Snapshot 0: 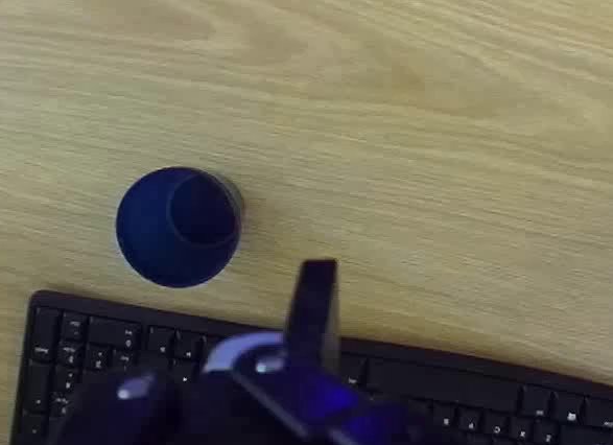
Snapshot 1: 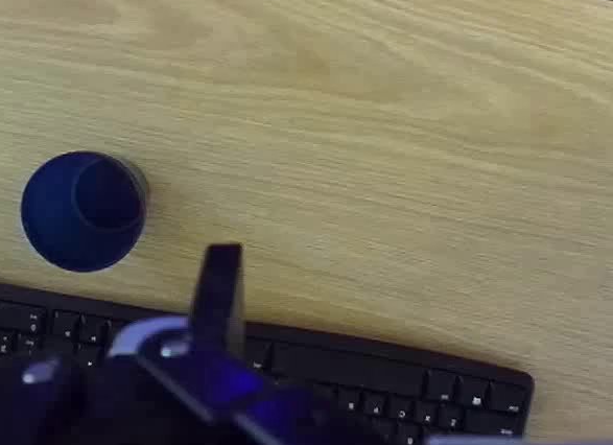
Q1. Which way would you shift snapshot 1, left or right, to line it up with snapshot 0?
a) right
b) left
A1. a

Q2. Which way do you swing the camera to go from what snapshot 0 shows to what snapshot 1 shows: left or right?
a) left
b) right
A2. b

